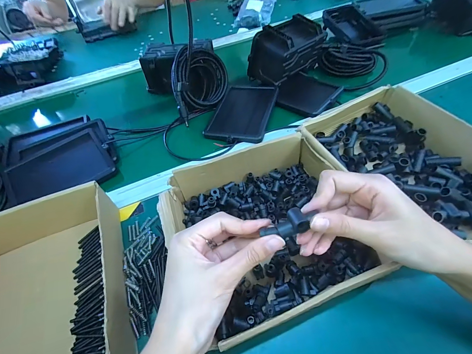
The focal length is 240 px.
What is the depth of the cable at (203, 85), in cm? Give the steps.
Opposite edges: (187, 44), (187, 126)
Physical span ≈ 16.6 cm
Apparent span = 126 − 44 = 82 px
Distance = focal length × physical span / apparent span = 240 × 16.6 / 82 = 48.6 cm
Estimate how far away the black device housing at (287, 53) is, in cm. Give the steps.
Opposite edges: (247, 75), (325, 30)
Physical span ≈ 19.9 cm
Apparent span = √((325 − 247)² + (75 − 30)²) = 90 px
Distance = focal length × physical span / apparent span = 240 × 19.9 / 90 = 53.1 cm
